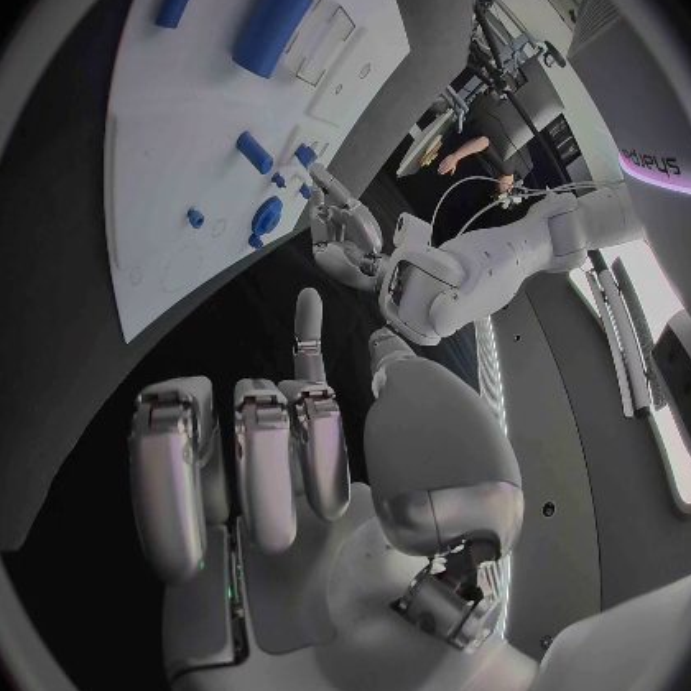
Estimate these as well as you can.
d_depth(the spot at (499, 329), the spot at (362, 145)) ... 2007 millimeters
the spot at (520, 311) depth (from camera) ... 2190 millimeters
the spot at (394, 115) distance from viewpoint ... 435 millimeters
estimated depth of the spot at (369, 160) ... 569 millimeters
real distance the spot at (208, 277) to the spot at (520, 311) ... 3022 millimeters
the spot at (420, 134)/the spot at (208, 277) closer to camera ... the spot at (208, 277)
